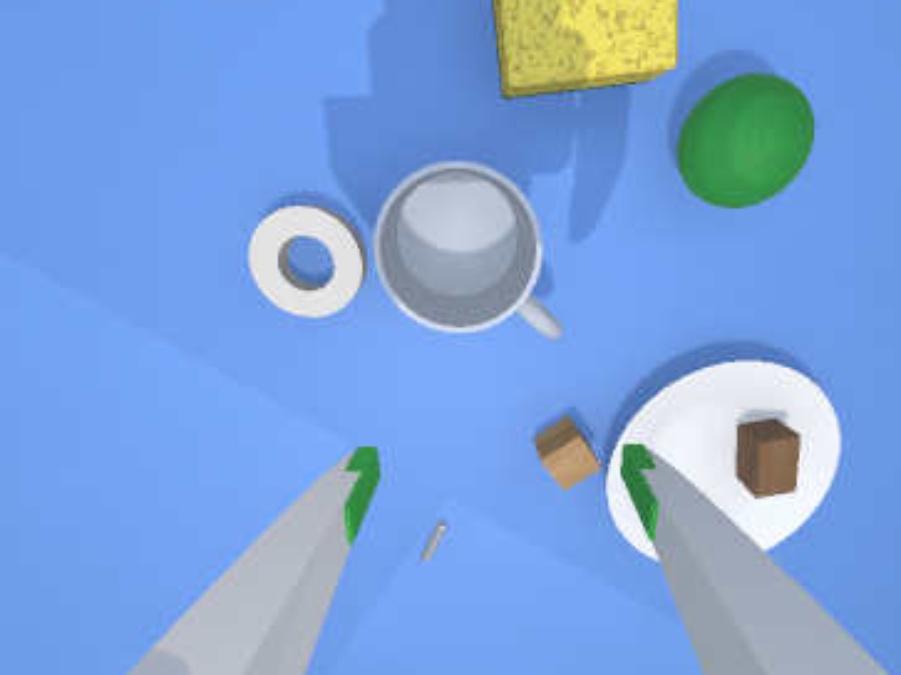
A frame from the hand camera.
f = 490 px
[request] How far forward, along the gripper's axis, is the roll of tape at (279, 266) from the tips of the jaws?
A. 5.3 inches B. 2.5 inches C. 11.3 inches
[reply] A. 5.3 inches
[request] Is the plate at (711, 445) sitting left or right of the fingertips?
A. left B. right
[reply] B. right
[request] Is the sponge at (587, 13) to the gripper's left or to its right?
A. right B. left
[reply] A. right
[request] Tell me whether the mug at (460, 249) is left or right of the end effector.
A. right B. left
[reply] B. left
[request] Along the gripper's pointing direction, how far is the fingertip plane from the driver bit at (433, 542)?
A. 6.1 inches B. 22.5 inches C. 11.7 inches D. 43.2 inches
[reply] A. 6.1 inches
